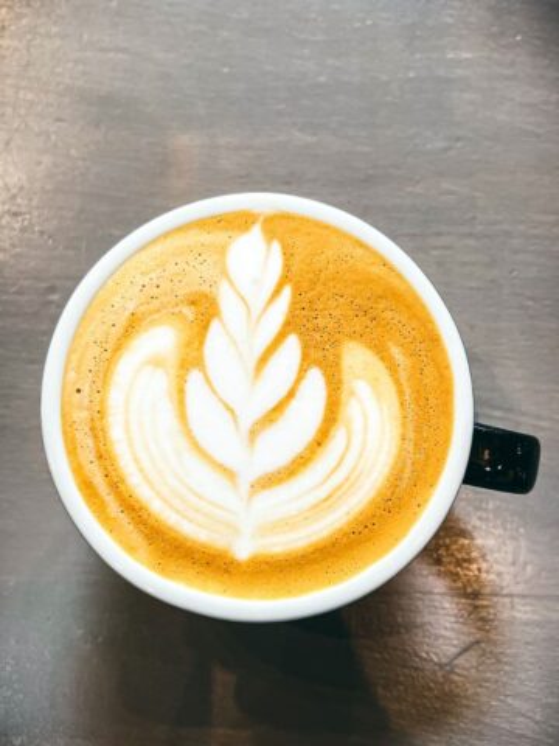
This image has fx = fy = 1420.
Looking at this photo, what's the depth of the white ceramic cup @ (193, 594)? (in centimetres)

about 32.6 centimetres

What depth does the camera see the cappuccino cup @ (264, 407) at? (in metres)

about 0.332 metres

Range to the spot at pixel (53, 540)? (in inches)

about 14.9 inches

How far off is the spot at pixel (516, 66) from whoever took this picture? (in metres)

about 0.397 metres

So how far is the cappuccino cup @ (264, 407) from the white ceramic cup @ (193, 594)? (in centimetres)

about 4.6 centimetres

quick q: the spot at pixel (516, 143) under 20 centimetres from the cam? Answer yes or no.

no

